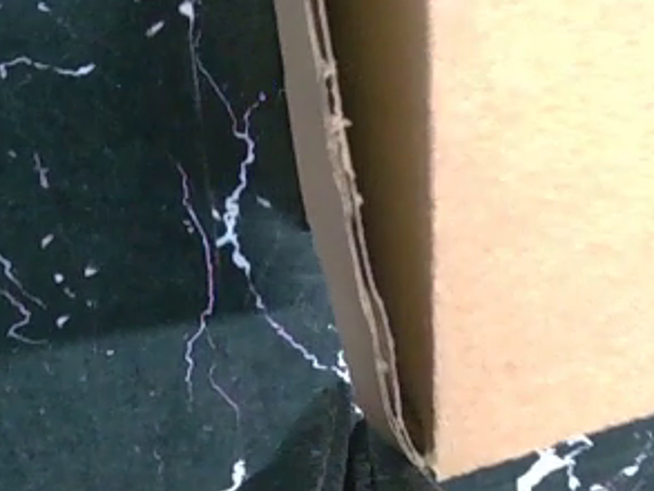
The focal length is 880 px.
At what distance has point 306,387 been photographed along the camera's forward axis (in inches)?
7.16

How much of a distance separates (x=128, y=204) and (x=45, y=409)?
4.7cm

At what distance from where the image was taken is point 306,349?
0.18 metres

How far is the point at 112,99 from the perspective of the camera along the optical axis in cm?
13.7

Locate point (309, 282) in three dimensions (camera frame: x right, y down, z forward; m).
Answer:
(-0.003, 0.007, 0.167)

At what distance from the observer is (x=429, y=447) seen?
0.397ft

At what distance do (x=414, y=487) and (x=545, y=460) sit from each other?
0.14m

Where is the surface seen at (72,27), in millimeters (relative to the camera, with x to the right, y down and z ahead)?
(-36, -31, 129)

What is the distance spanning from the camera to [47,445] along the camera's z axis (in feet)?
0.56

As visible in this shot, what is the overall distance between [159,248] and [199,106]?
2.7 cm

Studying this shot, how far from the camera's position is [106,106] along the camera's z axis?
0.449 feet

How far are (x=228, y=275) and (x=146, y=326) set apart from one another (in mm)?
18

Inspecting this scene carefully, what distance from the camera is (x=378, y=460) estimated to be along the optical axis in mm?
106

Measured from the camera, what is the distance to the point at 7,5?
12.5cm

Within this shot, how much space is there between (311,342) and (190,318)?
2.6 cm

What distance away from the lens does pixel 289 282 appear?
16.5 cm

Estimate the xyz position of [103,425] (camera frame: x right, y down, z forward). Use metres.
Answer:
(-0.044, 0.035, 0.172)
